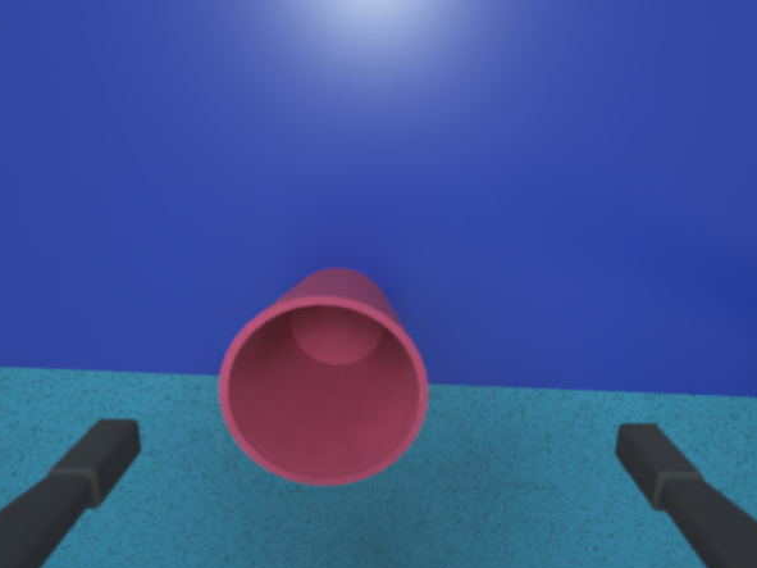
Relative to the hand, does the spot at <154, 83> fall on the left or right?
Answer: left
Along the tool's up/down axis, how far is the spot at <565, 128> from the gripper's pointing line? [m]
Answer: 0.066 m up
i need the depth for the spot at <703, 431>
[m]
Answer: 0.306 m
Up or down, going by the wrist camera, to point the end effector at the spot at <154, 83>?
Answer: up
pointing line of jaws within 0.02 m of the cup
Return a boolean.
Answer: false
